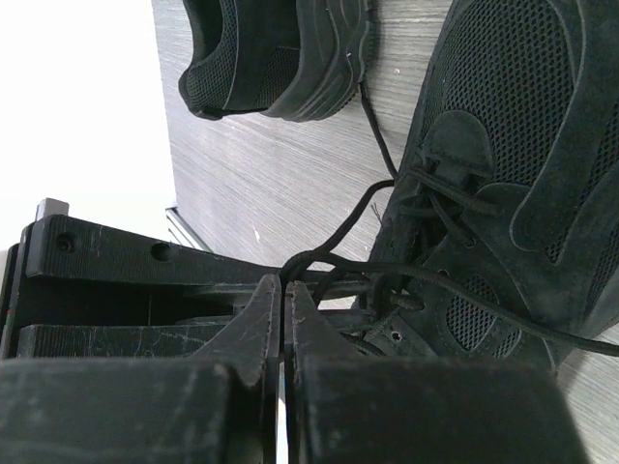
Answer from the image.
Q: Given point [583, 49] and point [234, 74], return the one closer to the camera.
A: point [583, 49]
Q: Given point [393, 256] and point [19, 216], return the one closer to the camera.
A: point [393, 256]
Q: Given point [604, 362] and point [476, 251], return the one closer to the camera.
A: point [476, 251]
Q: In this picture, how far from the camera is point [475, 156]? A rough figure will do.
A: 6 inches
